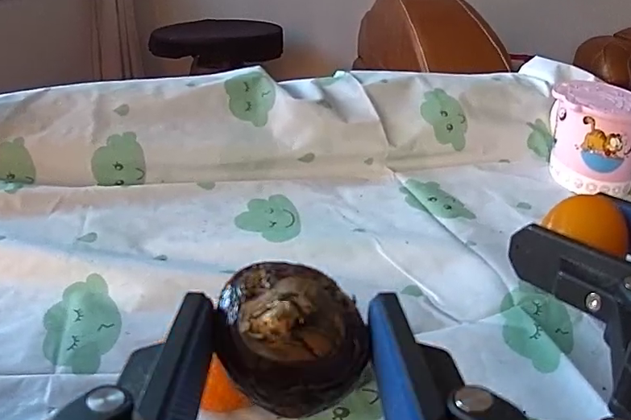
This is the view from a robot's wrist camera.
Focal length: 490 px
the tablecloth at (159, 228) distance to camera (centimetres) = 32
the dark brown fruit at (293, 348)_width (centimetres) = 4
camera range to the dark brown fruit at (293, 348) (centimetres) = 10
